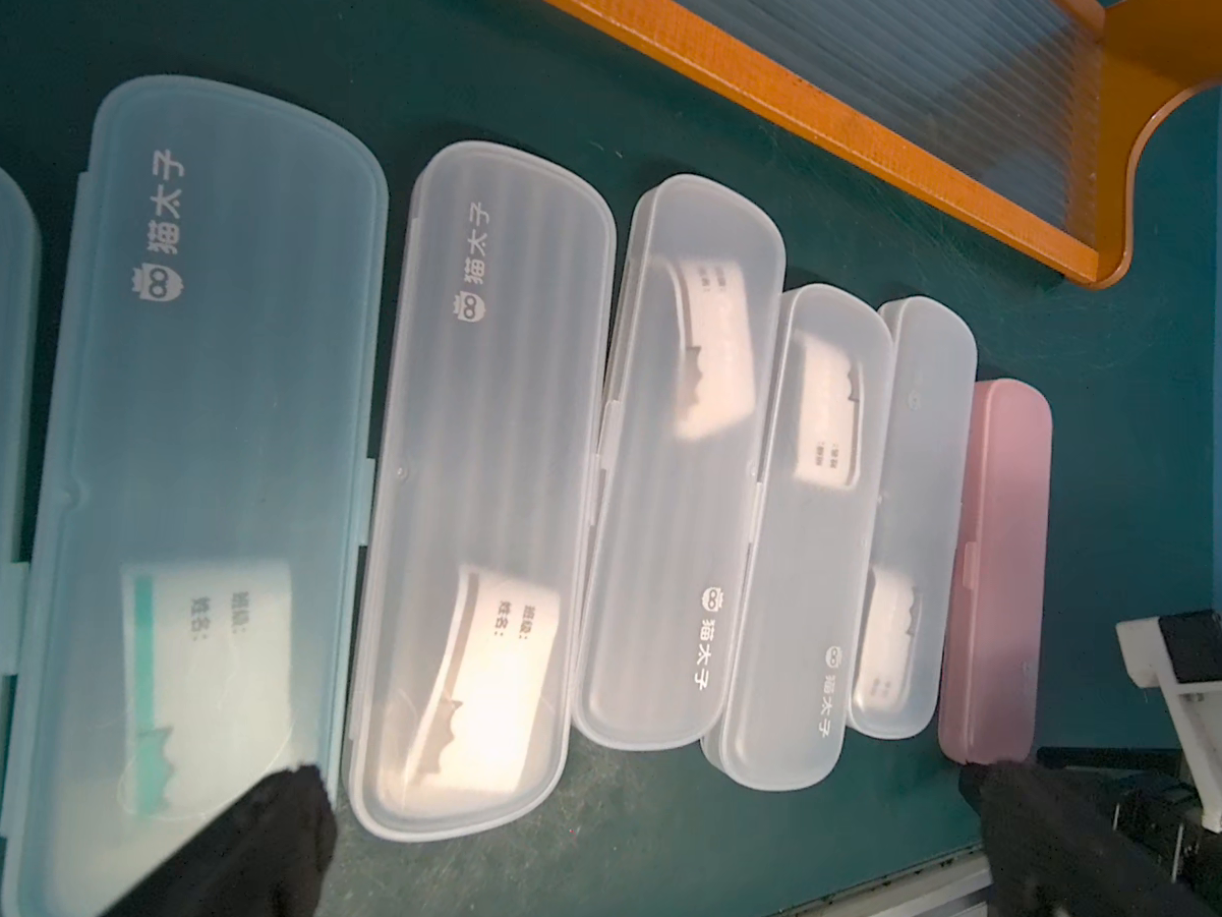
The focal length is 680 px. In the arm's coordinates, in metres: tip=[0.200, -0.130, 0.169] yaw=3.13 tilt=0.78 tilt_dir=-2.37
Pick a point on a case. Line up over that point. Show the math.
Case: pixel (708, 254)
Spot straight below the gripper: (397, 568)
Gap right in the picture ≈ 0.122 m
Gap up in the picture ≈ 0.106 m
Picture right, in the arm's axes = (cos(yaw), sin(yaw)) = (cos(3.13), sin(3.13)) = (-1.000, 0.012)
Picture up, in the arm's axes = (-sin(yaw), cos(yaw)) = (-0.012, -1.000)
Move = gap right × picture right + gap up × picture up = 0.122 × (-1.000, 0.012) + 0.106 × (-0.012, -1.000) = (-0.123, -0.105) m
Target = tip + move = (0.200, -0.130) + (-0.123, -0.105) = (0.077, -0.235) m
Distance to move = √((-0.123)² + (-0.105)²) = 0.162 m
Lined up already (within 0.02 m)? 0.162 ≥ 0.02, so no
